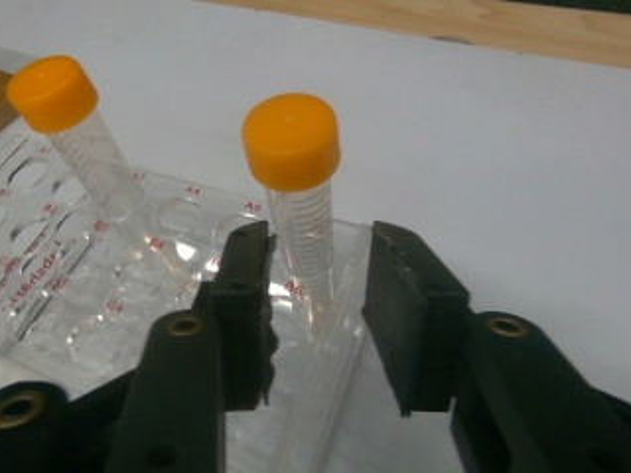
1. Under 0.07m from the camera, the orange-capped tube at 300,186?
Nope
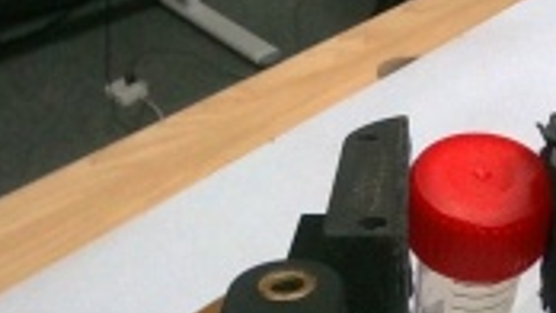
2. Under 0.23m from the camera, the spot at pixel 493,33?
Nope
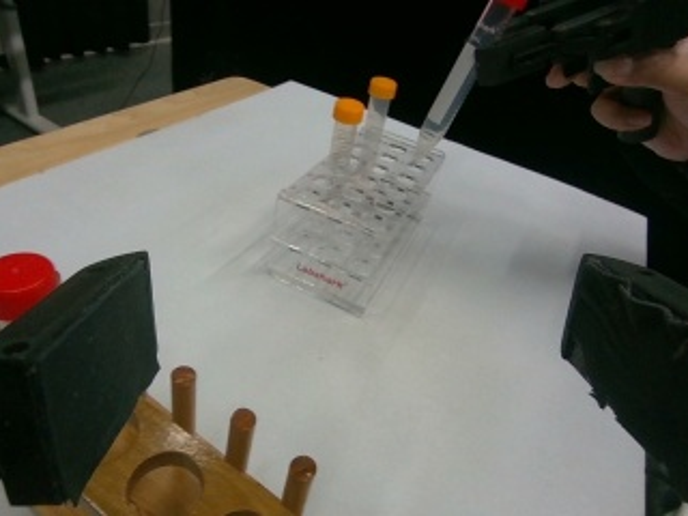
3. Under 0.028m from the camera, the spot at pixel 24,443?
Nope
